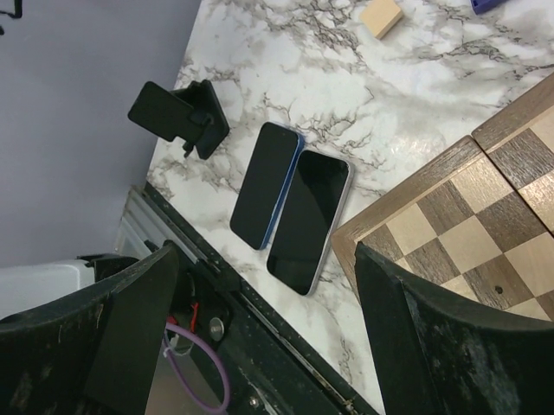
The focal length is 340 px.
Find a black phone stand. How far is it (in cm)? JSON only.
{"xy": [193, 117], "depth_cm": 46.1}
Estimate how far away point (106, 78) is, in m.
0.572
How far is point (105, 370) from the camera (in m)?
0.090
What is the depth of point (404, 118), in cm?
30.2
